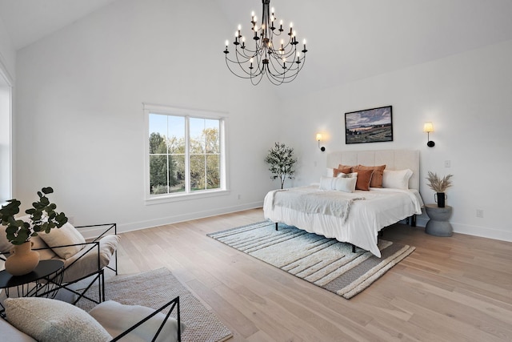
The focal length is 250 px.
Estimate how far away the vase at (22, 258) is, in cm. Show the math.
Edges: (23, 243), (23, 275)
Physical size ≈ 19.4 cm
Size in the image = 275 − 243 = 32 px
Depth = focal length × physical size ÷ size in the image = 250 × 19.4 ÷ 32 = 151.6 cm
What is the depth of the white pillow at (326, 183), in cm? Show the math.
Edges: (319, 183), (335, 183)
Physical size ≈ 26.2 cm
Size in the image = 335 − 319 = 16 px
Depth = focal length × physical size ÷ size in the image = 250 × 26.2 ÷ 16 = 409.4 cm
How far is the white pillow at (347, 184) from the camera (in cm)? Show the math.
Edges: (334, 184), (355, 184)
Physical size ≈ 33.5 cm
Size in the image = 355 − 334 = 21 px
Depth = focal length × physical size ÷ size in the image = 250 × 33.5 ÷ 21 = 398.8 cm
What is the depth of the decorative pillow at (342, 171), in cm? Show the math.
Edges: (333, 173), (352, 170)
Physical size ≈ 36.1 cm
Size in the image = √((352 − 333)² + (173 − 170)²) = 19 px
Depth = focal length × physical size ÷ size in the image = 250 × 36.1 ÷ 19 = 475.0 cm
